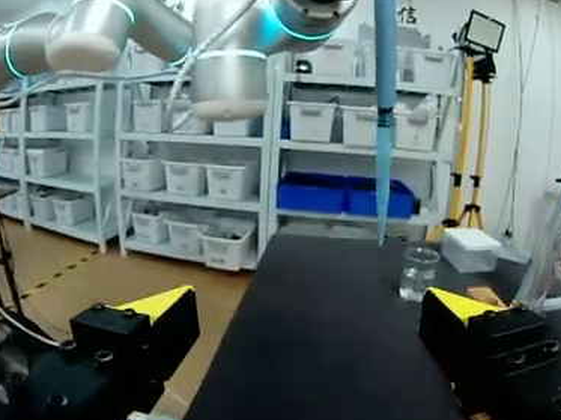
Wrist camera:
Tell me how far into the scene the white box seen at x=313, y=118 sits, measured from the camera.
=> 186.0 centimetres
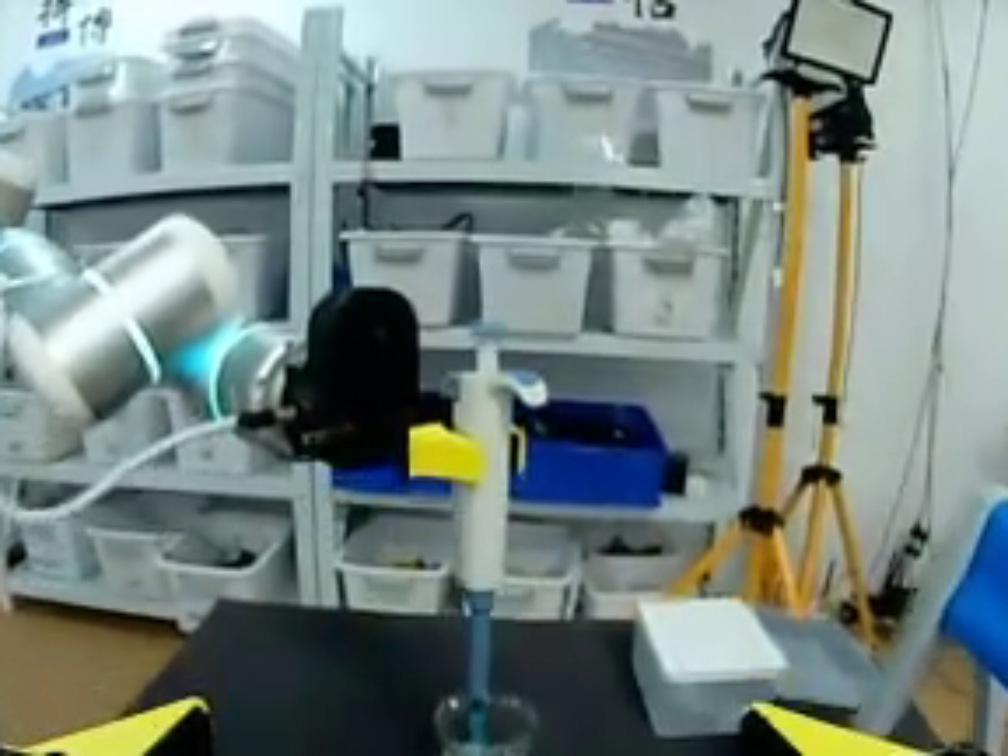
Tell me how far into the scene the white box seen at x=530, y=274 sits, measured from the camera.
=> 168.7 centimetres
